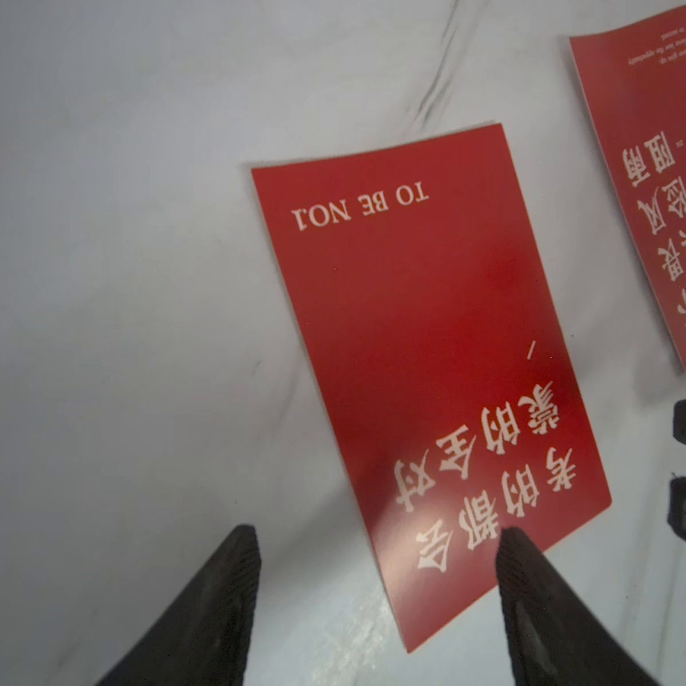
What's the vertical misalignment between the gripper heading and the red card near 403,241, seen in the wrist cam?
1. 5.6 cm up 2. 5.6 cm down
1.
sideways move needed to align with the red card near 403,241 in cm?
0.5 cm to the right
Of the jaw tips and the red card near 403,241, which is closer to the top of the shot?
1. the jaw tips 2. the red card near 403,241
2.
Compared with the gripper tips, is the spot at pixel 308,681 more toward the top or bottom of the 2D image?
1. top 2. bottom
2.
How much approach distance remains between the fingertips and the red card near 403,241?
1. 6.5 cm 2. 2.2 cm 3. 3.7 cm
1.
